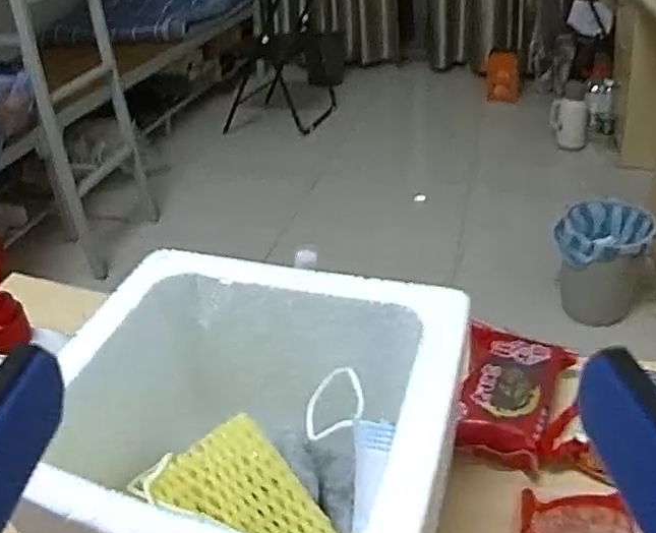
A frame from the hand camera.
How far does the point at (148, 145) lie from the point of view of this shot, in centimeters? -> ~276 centimeters.
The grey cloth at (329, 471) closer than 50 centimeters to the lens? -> Yes.
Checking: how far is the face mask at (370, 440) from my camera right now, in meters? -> ~0.26 meters.
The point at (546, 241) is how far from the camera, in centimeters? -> ~194 centimeters.
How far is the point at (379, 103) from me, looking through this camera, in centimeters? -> ~307 centimeters.
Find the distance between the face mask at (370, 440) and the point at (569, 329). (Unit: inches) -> ~58 inches.
